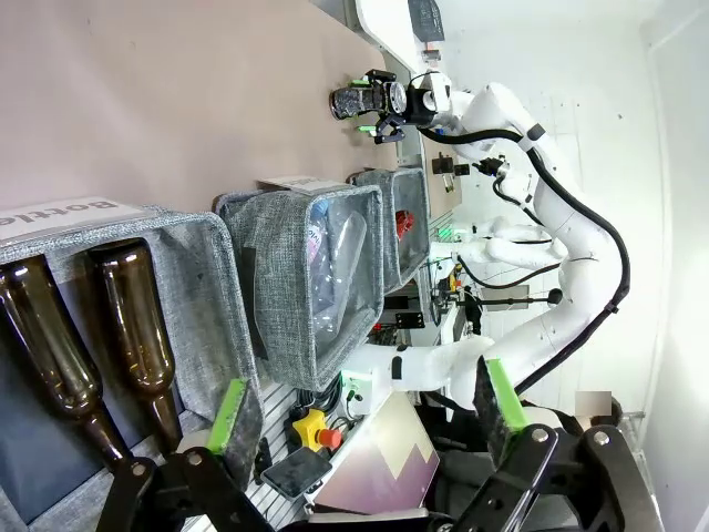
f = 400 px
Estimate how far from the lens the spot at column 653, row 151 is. 269.9 centimetres
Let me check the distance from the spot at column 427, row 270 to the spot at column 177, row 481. 196.3 centimetres
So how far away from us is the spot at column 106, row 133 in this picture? 28.8 centimetres
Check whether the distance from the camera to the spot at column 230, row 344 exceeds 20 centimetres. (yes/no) yes
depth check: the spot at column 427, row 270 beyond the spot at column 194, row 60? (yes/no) yes
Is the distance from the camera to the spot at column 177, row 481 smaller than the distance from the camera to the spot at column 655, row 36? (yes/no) yes
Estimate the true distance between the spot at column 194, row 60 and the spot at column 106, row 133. 15.3 centimetres
